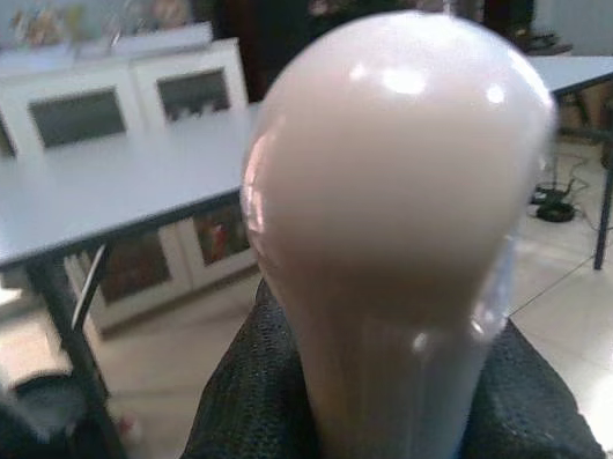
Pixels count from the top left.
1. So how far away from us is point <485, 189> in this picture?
5.0 centimeters
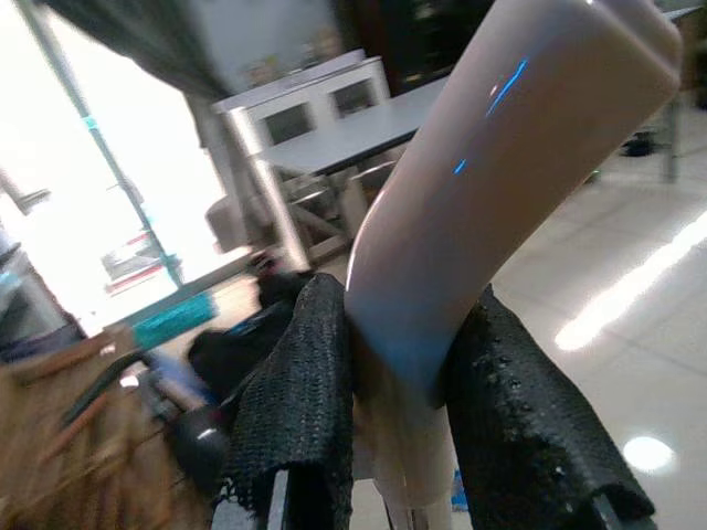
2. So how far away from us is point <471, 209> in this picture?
6.4 centimeters
